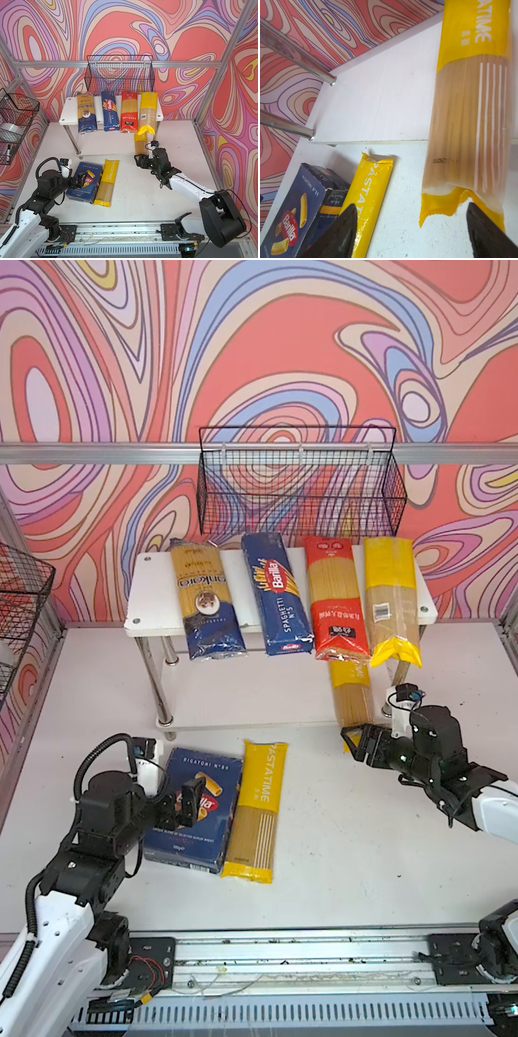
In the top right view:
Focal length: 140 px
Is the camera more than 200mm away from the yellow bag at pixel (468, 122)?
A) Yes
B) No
B) No
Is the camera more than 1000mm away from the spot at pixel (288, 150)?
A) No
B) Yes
A) No
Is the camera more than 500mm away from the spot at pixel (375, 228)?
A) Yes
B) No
B) No
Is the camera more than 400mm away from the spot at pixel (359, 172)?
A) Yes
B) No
B) No
